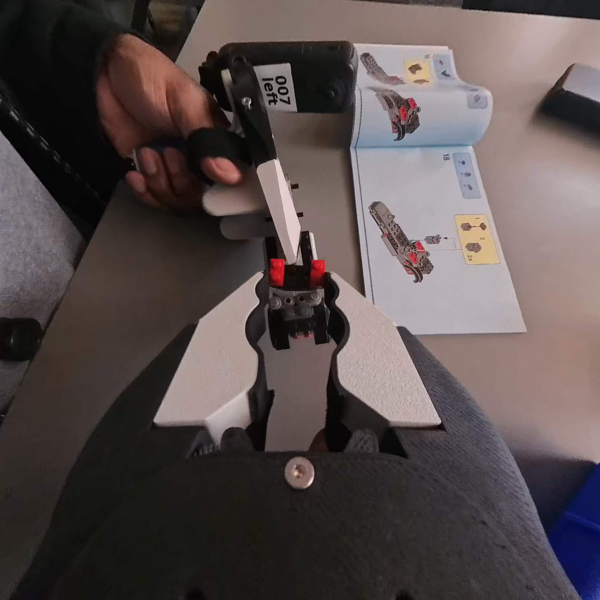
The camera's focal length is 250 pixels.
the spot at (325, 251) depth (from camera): 0.227 m
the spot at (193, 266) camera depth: 0.223 m
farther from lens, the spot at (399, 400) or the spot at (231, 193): the spot at (231, 193)
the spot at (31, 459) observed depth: 0.176 m
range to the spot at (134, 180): 0.189 m
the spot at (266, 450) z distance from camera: 0.178 m
